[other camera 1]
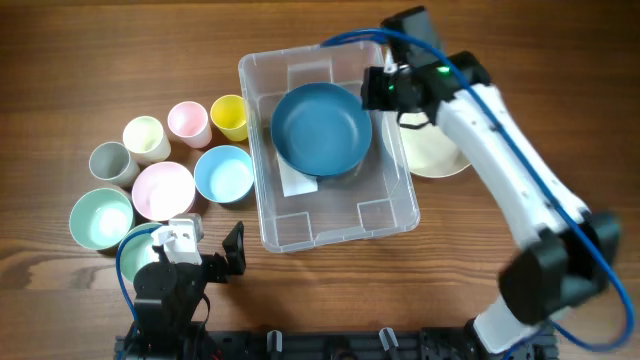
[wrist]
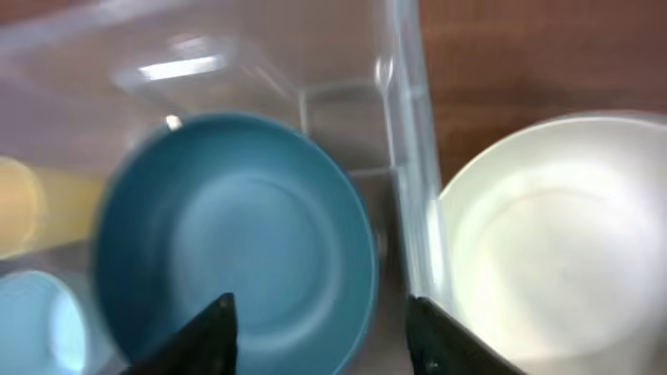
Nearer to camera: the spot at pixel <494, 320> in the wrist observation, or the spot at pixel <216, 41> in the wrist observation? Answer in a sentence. The closer one is the spot at pixel <494, 320> in the wrist observation.
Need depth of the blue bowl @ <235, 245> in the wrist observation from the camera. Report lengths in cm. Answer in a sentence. I'd estimate 26.3 centimetres.
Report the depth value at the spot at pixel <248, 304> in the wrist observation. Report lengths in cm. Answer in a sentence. It's 25.6 centimetres away.
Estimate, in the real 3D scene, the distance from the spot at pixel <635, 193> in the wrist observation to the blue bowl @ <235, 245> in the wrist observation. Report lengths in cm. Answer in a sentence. I get 28.7 centimetres.
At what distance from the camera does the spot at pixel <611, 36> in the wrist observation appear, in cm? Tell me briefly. Roughly 24.5 centimetres from the viewpoint.
